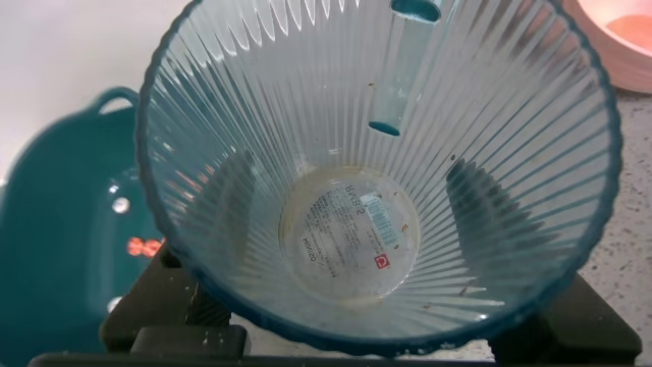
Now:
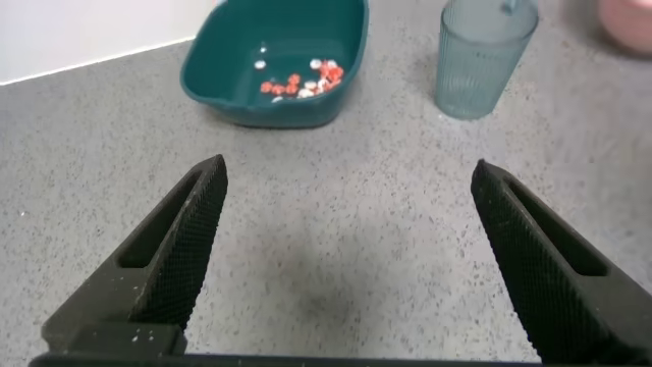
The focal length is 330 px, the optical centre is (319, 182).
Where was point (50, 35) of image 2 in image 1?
out of view
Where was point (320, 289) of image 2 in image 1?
out of view
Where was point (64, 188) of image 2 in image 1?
out of view
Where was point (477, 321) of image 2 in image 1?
out of view
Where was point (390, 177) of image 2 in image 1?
out of view
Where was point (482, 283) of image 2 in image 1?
out of view
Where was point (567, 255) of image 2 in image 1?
on the gripper
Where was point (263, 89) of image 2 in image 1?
[131, 249]
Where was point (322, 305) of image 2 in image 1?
out of view
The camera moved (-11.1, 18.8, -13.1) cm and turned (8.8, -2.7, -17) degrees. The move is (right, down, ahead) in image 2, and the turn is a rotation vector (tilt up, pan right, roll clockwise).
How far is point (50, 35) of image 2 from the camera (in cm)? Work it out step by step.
Match in image 1: out of view, so can't triangulate
Estimated depth ≈ 51.9 cm
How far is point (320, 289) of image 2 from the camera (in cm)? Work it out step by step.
Match in image 1: out of view, so can't triangulate
Estimated depth ≈ 30.7 cm
